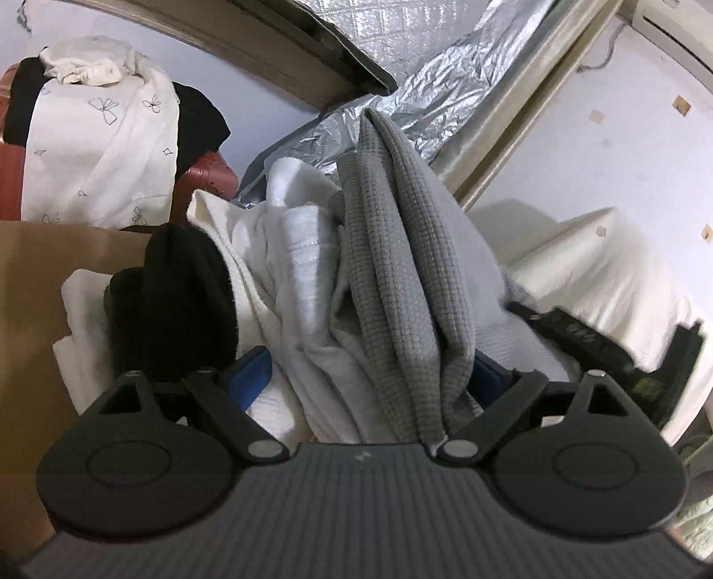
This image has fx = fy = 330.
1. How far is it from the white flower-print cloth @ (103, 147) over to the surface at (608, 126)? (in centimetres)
155.7 centimetres
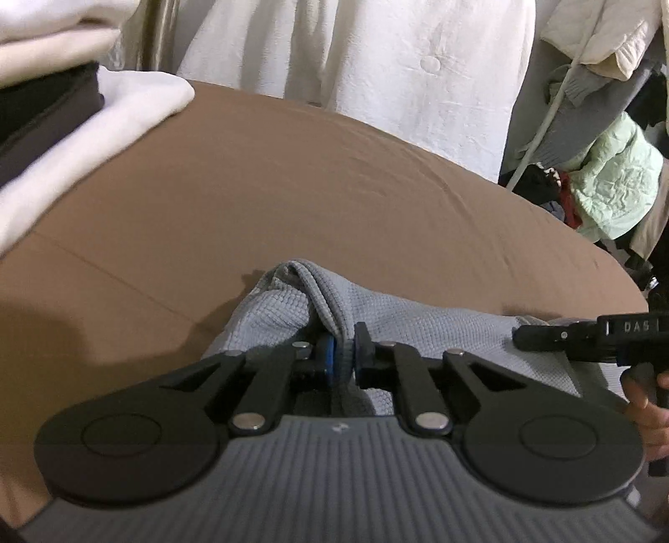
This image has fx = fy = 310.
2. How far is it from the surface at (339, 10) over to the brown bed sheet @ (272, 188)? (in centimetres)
48.7 centimetres
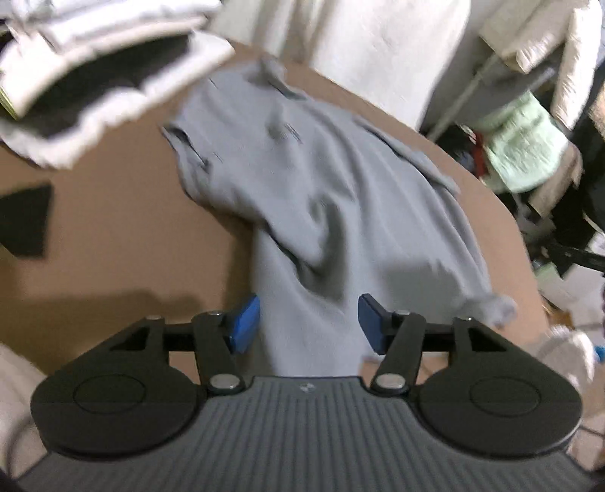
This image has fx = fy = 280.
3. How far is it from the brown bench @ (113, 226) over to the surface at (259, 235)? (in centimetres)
14.9 centimetres
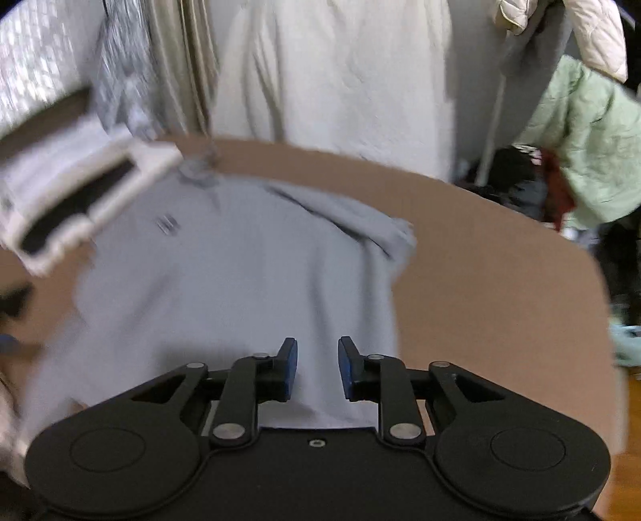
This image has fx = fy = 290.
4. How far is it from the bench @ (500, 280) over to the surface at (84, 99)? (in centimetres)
158.3 centimetres
